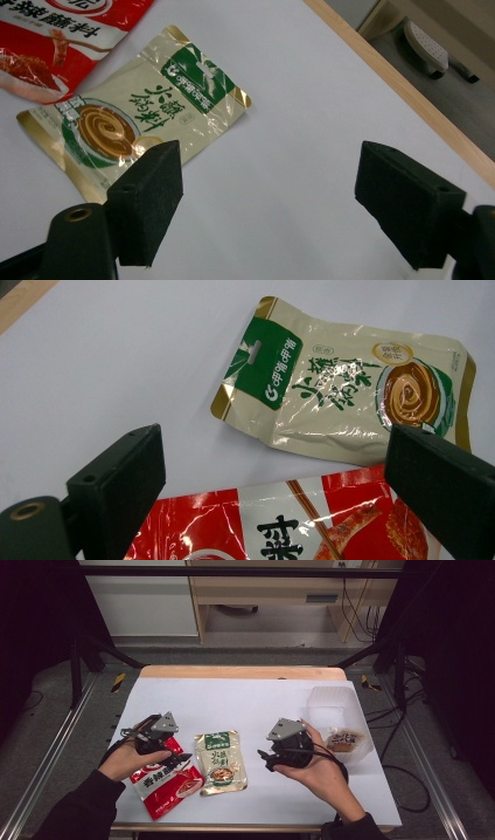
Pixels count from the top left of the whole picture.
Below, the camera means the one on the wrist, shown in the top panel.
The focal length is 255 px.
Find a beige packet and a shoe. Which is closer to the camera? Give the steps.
Beige packet: at (133, 117), depth: about 23.4 cm
Shoe: at (426, 49), depth: about 153.6 cm
Depths: 23.4 < 153.6
Closer: beige packet
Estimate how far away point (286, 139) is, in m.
0.286
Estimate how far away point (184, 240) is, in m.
0.207
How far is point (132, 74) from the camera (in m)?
0.260
